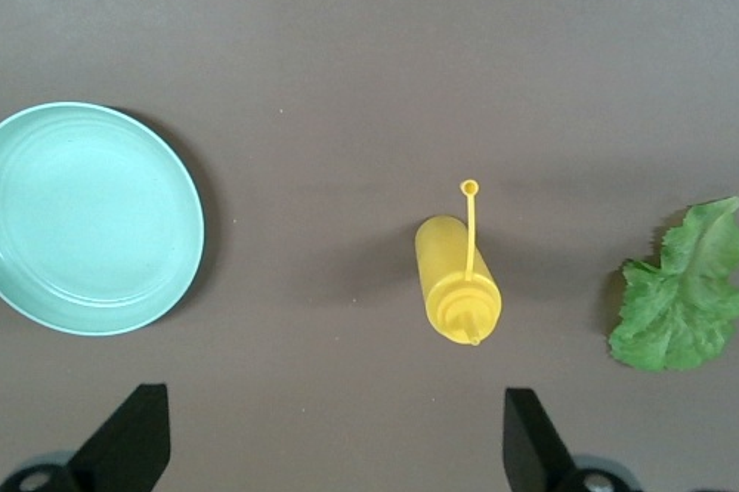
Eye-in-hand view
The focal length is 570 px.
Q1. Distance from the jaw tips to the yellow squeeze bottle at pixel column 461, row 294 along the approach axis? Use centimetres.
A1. About 18.3 centimetres.

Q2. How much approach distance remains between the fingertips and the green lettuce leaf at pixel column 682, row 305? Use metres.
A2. About 0.330 metres.

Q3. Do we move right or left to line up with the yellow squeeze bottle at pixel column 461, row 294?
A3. Right.

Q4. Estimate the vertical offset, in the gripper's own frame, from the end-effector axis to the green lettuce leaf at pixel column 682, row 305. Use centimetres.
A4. 7.8 centimetres down.

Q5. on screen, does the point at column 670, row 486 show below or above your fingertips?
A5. Below.

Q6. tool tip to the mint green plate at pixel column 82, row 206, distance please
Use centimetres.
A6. About 40.3 centimetres.

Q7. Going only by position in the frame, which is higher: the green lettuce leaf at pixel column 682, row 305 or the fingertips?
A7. The green lettuce leaf at pixel column 682, row 305.

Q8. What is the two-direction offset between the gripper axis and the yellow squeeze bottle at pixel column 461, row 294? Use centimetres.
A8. 6.3 centimetres right, 2.4 centimetres down.

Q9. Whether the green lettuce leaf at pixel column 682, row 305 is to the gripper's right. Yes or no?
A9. Yes.

